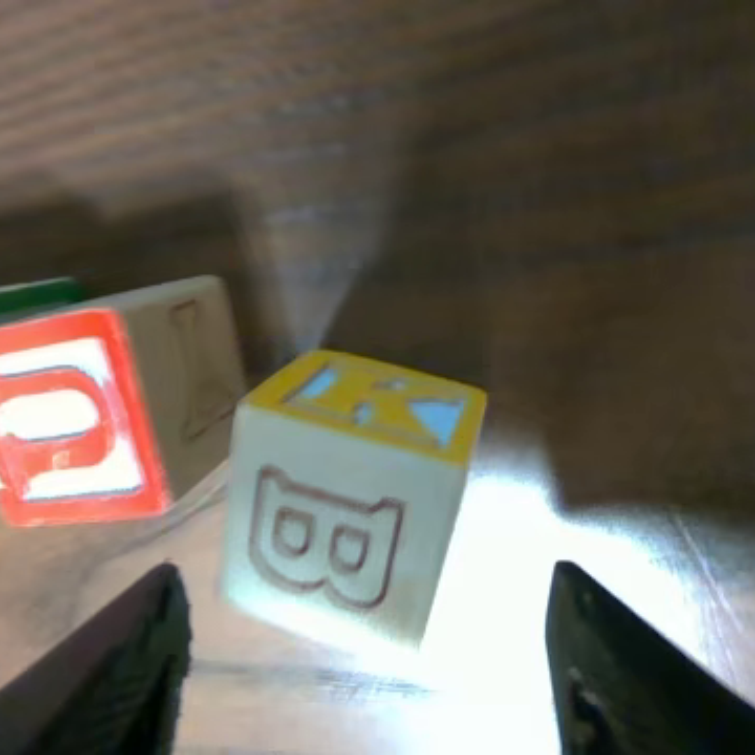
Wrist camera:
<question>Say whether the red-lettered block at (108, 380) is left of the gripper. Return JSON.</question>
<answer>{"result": true}</answer>
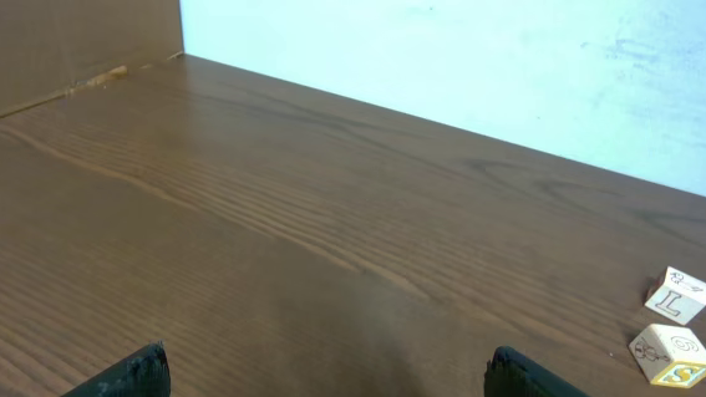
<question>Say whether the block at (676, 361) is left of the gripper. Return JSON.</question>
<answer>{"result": false}</answer>
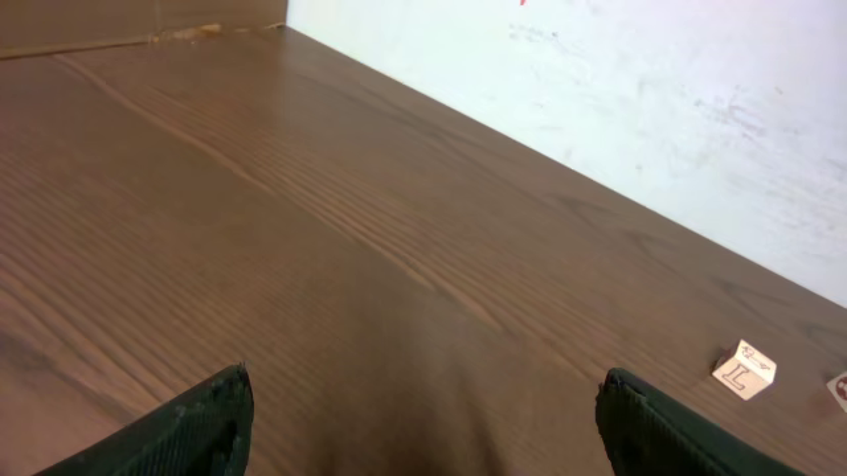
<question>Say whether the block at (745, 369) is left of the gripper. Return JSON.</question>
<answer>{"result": false}</answer>
